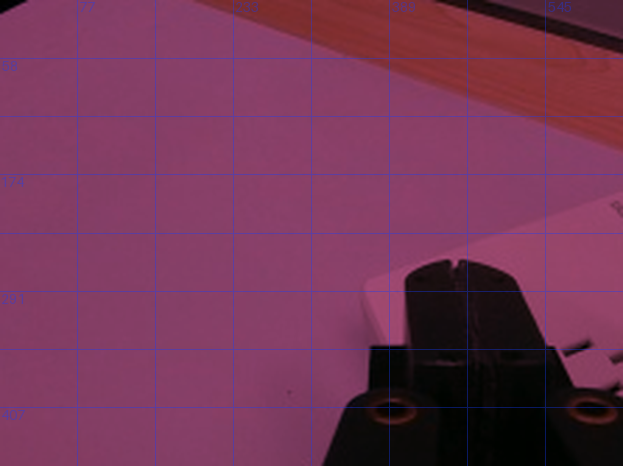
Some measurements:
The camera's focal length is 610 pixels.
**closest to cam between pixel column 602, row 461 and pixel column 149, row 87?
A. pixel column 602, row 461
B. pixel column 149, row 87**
A. pixel column 602, row 461

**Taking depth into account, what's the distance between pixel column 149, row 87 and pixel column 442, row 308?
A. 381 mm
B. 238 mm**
B. 238 mm

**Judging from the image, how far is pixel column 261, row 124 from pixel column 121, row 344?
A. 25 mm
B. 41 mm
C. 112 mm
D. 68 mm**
C. 112 mm

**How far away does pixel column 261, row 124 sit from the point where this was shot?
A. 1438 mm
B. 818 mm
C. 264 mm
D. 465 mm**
C. 264 mm

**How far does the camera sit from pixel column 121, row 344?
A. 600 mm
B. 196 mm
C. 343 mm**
B. 196 mm

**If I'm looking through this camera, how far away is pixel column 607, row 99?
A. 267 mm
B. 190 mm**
A. 267 mm

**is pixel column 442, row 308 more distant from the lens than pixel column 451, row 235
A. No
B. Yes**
A. No

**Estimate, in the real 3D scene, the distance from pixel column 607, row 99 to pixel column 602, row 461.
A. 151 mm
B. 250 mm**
B. 250 mm

